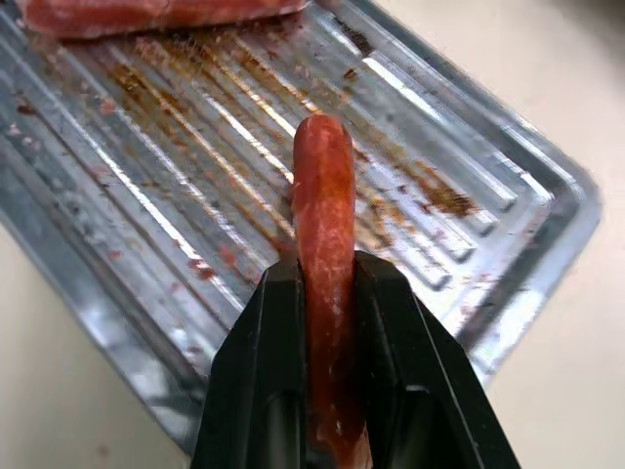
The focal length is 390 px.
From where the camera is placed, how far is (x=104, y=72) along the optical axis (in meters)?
0.124

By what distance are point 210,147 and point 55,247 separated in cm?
5.2

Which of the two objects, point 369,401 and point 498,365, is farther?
point 498,365

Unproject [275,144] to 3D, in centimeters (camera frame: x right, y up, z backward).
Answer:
(-1.0, 3.0, -12.6)

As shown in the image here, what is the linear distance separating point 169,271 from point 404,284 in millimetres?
62

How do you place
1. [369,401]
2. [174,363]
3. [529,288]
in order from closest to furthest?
[369,401] → [174,363] → [529,288]

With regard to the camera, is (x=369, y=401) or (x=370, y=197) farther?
(x=370, y=197)

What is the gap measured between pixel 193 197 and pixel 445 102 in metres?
0.100

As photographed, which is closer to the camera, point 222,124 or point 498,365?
point 498,365

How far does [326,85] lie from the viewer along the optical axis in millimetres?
140

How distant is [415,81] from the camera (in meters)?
0.148

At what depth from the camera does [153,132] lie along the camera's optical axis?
11.9 cm

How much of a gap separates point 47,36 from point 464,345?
0.160 m

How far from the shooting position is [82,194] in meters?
0.107

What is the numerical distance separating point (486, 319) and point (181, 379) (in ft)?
0.276

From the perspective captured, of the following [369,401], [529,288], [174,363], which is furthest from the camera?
[529,288]

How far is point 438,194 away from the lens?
0.127 meters

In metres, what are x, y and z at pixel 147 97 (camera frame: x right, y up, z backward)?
(-0.051, 0.045, -0.124)

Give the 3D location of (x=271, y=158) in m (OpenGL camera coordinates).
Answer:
(-0.011, 0.025, -0.123)

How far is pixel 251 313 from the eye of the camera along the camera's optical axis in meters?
0.072

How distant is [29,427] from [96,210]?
5.7cm

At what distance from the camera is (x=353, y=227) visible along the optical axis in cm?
9.6

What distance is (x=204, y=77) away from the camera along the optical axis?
132 mm
